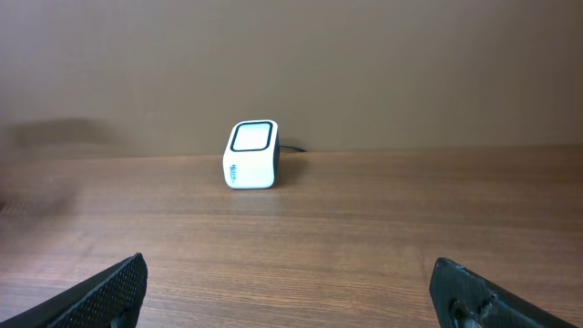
less depth (the spot at pixel (30, 116) vs the spot at pixel (437, 187)):
The spot at pixel (437, 187).
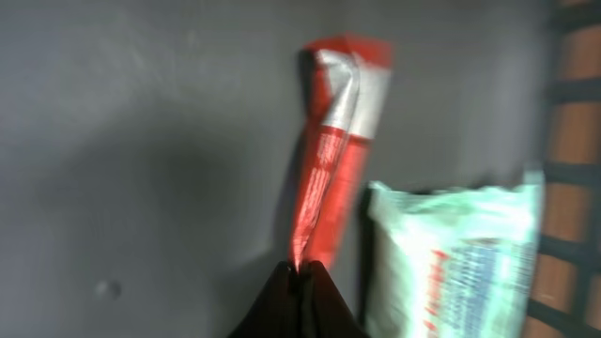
less depth (the spot at pixel (563, 86) vs the spot at pixel (62, 70)):
The spot at pixel (62, 70).
